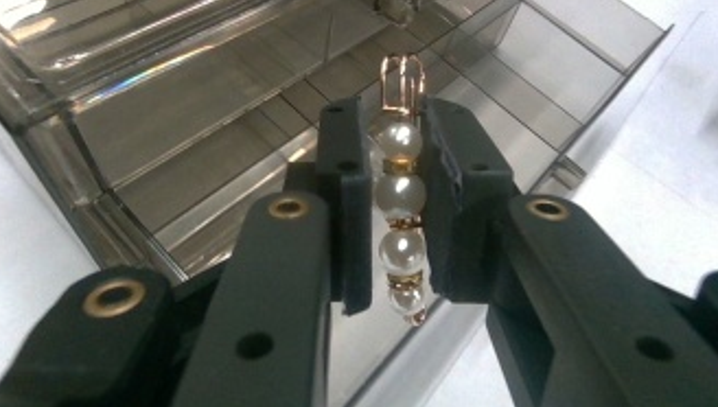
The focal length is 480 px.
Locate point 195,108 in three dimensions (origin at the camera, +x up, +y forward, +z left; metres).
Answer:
(0.023, 0.112, 0.039)

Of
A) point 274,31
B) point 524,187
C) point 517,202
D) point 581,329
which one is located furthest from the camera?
point 524,187

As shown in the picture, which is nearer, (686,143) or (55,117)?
(55,117)

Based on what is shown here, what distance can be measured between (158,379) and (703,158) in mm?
290

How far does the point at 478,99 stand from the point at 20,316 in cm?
21.7

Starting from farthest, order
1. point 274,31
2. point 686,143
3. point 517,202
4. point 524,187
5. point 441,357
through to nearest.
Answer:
point 686,143
point 524,187
point 441,357
point 274,31
point 517,202

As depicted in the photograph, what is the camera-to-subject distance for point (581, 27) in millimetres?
228

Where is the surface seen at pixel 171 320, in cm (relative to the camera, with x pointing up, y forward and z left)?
(-1.6, 6.6, 2.6)

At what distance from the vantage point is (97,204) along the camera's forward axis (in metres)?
0.107

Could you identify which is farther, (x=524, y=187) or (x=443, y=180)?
(x=524, y=187)

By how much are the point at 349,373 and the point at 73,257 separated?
4.21 inches

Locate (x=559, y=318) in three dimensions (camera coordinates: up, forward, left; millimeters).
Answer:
(-15, 62, -26)

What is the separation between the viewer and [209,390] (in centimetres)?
5.1

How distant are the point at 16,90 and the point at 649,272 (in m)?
0.231

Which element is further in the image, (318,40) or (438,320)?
(438,320)

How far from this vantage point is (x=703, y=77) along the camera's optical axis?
29.6cm

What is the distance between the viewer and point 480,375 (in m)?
0.173

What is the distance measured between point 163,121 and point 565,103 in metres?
0.222

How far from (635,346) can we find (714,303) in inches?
0.66

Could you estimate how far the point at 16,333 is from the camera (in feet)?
0.509

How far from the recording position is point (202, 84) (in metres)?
0.108

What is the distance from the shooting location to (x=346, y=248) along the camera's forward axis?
88 mm

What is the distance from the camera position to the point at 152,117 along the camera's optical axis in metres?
0.103
